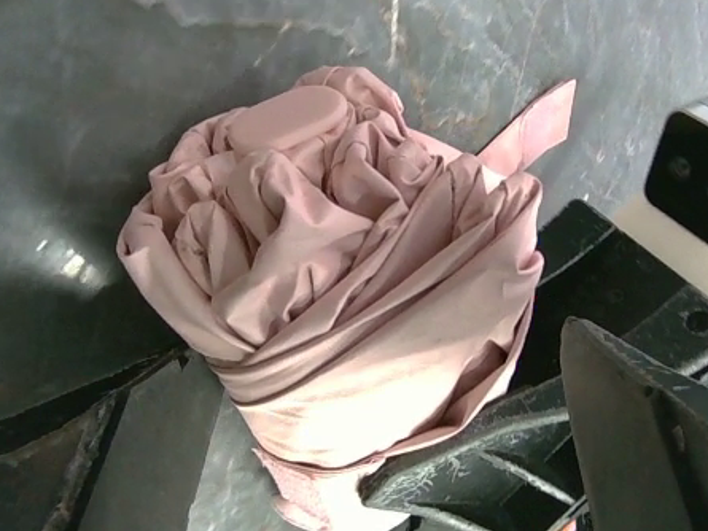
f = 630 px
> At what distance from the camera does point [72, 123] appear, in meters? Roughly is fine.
0.11 m
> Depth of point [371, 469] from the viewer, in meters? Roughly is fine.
0.15 m
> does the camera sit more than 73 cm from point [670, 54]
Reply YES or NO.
NO
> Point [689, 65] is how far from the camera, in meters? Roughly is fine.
0.39 m
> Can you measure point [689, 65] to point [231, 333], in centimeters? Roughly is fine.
40 cm
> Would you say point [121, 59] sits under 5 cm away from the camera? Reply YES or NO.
NO
